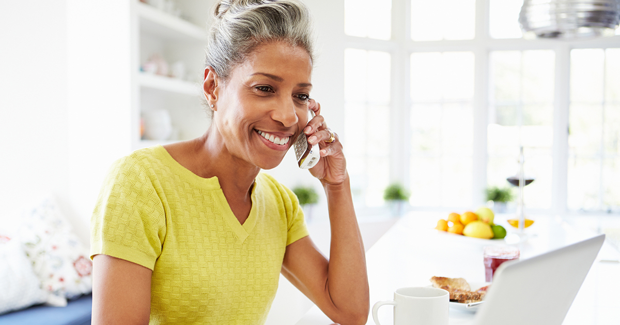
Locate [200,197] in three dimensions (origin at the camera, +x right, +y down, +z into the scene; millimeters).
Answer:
(-263, 84, 1136)

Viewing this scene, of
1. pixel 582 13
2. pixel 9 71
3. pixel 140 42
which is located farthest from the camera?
pixel 140 42

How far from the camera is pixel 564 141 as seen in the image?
459 centimetres

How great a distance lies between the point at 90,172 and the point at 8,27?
3.00 ft

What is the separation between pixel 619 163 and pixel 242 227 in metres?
4.55

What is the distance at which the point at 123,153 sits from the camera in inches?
108

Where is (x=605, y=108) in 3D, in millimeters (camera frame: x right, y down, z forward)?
(2790, -510, 4477)

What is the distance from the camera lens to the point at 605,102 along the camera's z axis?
176 inches

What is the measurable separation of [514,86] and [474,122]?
52 cm

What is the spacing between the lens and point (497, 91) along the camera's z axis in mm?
4711

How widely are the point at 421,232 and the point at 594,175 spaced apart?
10.9ft

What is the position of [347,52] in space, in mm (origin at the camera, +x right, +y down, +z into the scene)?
(372, -1081, 4641)

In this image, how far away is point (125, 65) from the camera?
107 inches

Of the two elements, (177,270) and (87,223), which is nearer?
(177,270)

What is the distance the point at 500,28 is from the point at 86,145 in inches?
154

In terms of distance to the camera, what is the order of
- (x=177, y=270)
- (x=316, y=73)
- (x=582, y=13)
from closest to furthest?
(x=177, y=270) < (x=582, y=13) < (x=316, y=73)

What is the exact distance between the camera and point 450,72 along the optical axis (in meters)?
4.79

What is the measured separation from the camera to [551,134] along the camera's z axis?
4629mm

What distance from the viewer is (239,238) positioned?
1.16 m

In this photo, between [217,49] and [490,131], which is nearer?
[217,49]

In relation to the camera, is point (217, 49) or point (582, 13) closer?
point (217, 49)

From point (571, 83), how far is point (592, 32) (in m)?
2.74

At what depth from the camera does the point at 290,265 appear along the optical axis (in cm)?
135
